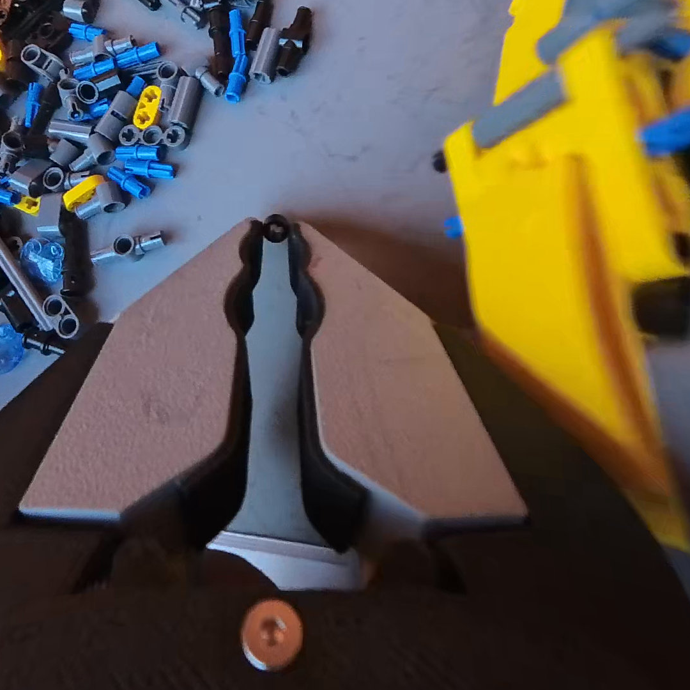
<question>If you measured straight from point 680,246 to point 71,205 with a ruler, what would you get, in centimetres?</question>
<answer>15.6</answer>
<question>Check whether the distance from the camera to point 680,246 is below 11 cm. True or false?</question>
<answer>True.</answer>
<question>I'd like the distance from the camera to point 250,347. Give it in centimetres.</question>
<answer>14.9</answer>
